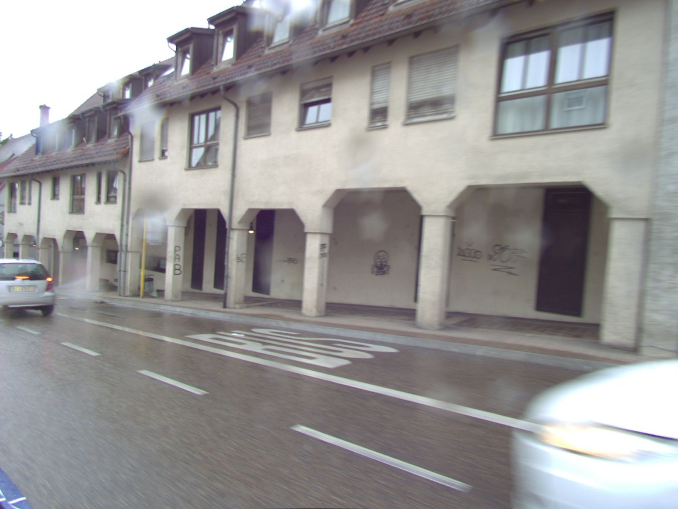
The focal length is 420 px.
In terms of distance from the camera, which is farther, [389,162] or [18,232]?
[18,232]

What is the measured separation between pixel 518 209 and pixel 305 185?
5590 mm

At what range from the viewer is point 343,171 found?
10735 mm

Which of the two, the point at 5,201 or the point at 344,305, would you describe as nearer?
the point at 344,305

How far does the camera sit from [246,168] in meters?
13.0

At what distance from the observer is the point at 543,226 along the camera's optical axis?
10.7 meters

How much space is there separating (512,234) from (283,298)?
850cm

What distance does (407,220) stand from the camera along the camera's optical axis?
513 inches

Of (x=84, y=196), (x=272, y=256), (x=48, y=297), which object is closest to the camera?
(x=48, y=297)

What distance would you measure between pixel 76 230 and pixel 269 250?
11552mm

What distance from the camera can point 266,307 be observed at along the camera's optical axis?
14.0 m

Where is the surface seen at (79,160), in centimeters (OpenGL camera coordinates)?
(-1292, 453, -2036)

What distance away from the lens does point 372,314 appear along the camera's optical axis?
11954 mm

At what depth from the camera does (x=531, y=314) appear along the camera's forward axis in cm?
1087

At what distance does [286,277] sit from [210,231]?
522 centimetres

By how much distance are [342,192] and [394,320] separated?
11.4 feet

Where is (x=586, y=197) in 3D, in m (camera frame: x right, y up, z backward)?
(5.83, 1.29, -10.27)

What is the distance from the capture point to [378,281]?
1359 cm

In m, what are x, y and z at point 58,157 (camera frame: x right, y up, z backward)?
(-16.23, 5.46, -23.63)

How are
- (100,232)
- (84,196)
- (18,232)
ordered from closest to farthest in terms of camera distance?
(100,232) < (84,196) < (18,232)

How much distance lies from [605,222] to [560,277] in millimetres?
1533

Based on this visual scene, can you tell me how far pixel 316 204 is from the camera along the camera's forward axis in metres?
11.2

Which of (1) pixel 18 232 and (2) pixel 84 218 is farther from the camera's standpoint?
(1) pixel 18 232
